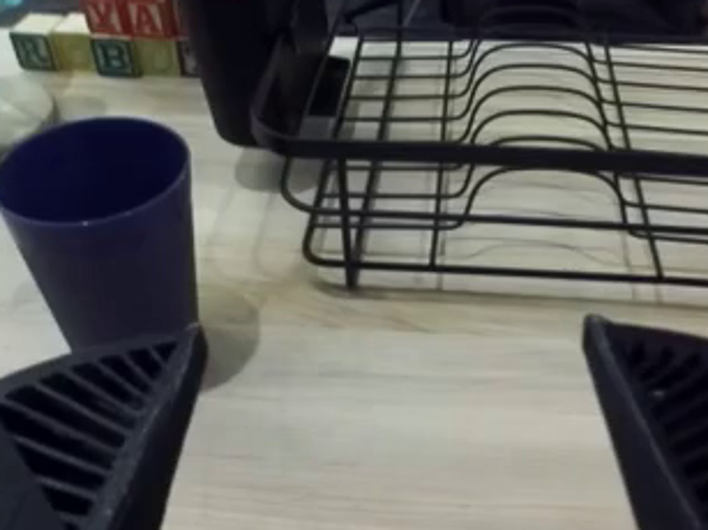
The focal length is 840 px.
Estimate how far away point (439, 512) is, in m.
0.330
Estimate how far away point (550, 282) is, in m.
0.432
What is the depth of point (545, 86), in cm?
58.9
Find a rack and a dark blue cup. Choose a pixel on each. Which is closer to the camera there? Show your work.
Rack: pixel (616, 192), depth ≈ 48.7 cm
Dark blue cup: pixel (88, 183), depth ≈ 37.0 cm
Comparison: 37.0 < 48.7
Closer to the camera: dark blue cup
